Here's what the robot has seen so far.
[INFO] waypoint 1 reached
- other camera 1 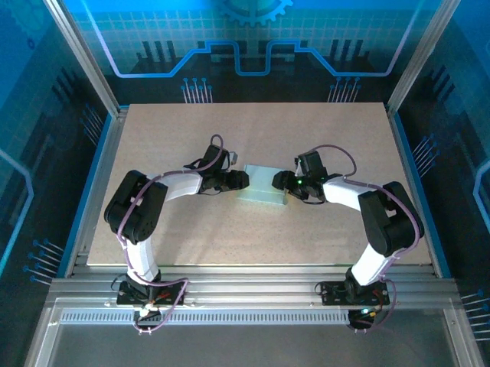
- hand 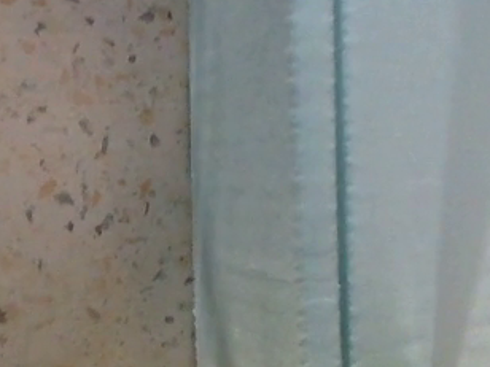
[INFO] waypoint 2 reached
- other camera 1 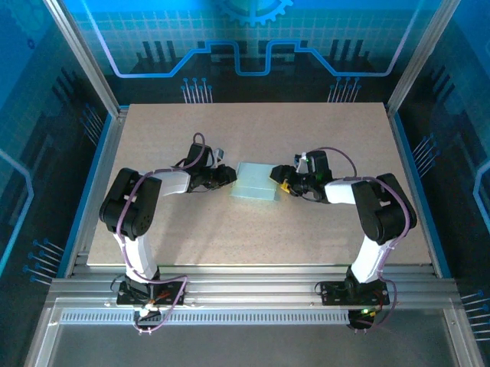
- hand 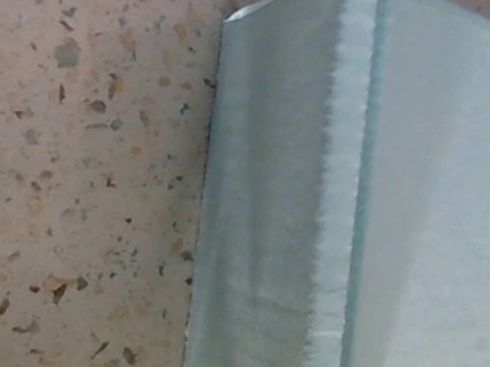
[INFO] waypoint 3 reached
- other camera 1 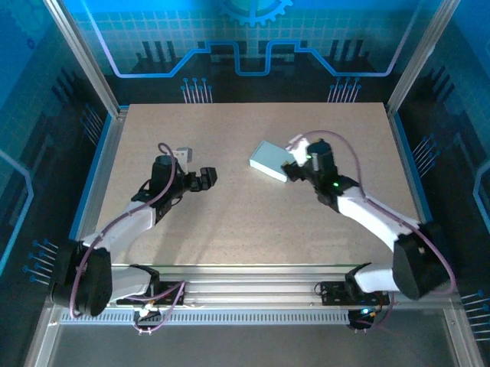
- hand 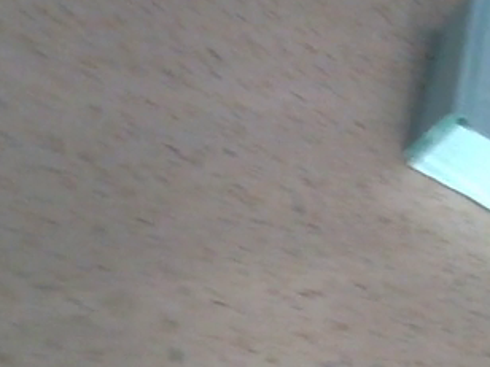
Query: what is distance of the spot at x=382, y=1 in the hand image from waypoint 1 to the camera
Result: Its depth is about 86 millimetres.
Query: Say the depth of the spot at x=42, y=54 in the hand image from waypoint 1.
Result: Close to 105 millimetres.
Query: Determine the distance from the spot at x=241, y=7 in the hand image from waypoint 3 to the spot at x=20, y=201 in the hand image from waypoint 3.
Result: Looks like 150 millimetres.
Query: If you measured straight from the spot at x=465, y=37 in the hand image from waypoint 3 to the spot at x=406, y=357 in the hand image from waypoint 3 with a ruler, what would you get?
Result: Roughly 162 millimetres.
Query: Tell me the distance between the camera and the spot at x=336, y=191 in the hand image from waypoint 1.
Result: About 83 millimetres from the camera.
